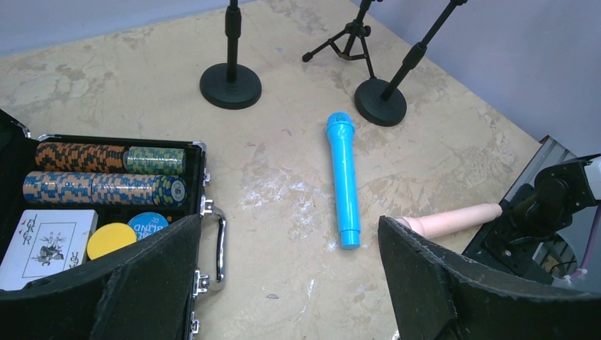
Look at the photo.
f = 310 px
The depth of pixel <360, 302> is 40 cm.
The estimated depth of pixel <176, 242> from the camera is 12 cm.
In the real scene, pixel <519, 257> and pixel <360, 302> are separated by 28 cm, point to point.
